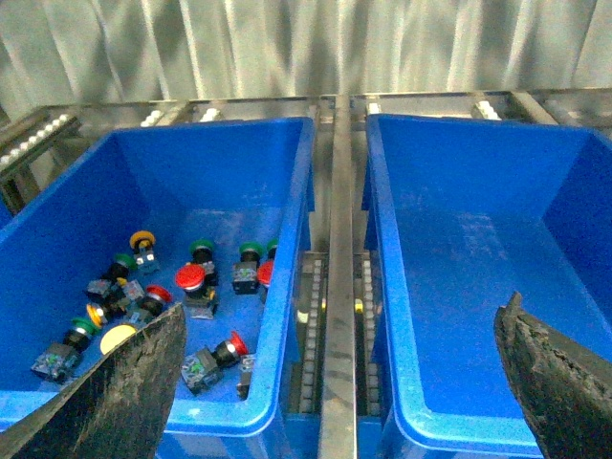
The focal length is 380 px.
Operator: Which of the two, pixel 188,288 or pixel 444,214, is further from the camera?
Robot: Pixel 444,214 is further.
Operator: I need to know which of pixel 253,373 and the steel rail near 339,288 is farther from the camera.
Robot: The farther one is the steel rail near 339,288.
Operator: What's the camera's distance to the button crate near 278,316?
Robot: That's 12.2 inches.
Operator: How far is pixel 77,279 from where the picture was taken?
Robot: Pixel 77,279 sits about 21.0 inches away.
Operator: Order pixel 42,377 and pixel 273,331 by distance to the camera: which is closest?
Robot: Pixel 273,331 sits closer.
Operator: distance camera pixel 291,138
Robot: Roughly 25.4 inches.
